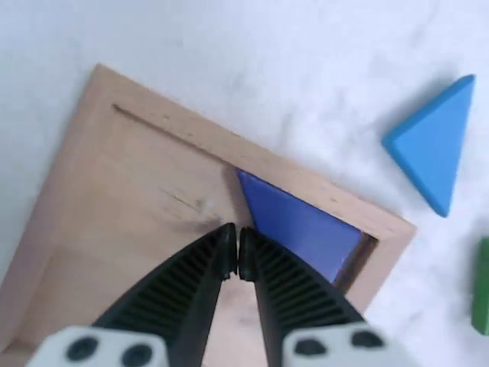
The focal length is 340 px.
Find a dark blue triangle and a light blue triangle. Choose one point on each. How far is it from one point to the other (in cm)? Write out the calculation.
Dark blue triangle: at (299, 225), depth ≈ 12.1 cm
Light blue triangle: at (433, 149), depth ≈ 11.2 cm
Gap across the image ≈ 4.9 cm
Depth gap = 12.1 - 11.2 = 0.9 cm
Total distance = √(gap across the image² + depth gap²) = √(4.9² + 0.9²) = 5.0 cm
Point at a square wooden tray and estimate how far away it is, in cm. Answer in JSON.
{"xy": [144, 160], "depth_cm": 11.9}
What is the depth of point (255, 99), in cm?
11.7
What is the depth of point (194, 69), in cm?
11.5
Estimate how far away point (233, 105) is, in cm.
11.7
